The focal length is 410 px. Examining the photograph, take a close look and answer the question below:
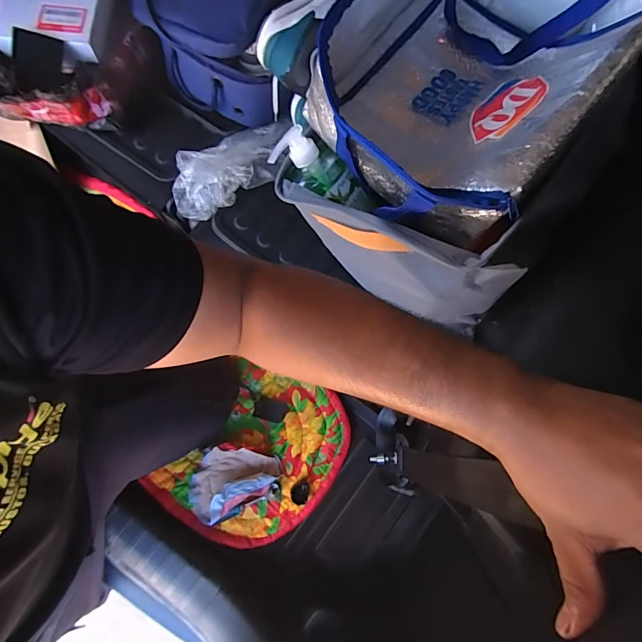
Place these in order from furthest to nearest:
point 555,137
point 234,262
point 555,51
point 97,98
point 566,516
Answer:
point 97,98
point 555,51
point 555,137
point 234,262
point 566,516

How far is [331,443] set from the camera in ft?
2.585

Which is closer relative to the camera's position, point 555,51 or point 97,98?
point 555,51

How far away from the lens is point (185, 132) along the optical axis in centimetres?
72.4

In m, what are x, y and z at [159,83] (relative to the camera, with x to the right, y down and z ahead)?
(-0.282, -0.417, 0.725)

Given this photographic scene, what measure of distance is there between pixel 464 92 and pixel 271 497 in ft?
2.364

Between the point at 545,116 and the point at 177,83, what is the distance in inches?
23.42

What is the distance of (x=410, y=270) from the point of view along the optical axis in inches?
21.22

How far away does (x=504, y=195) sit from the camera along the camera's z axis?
397 mm

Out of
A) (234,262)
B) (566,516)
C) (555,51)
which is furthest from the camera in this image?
(555,51)

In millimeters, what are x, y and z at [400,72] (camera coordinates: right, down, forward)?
(108, -338, 563)

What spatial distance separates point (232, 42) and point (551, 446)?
25.72 inches

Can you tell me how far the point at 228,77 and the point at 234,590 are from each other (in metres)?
0.813

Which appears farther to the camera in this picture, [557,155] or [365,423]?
[365,423]

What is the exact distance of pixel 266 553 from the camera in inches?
28.55

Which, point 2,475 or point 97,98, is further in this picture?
point 97,98

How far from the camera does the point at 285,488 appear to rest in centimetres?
77.0

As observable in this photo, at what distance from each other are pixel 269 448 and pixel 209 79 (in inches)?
25.54

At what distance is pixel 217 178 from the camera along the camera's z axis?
26.38 inches

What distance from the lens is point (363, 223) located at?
49.4cm

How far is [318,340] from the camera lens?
301mm

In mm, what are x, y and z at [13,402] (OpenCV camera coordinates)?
(-165, 44, 222)

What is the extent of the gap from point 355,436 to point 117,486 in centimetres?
41.2
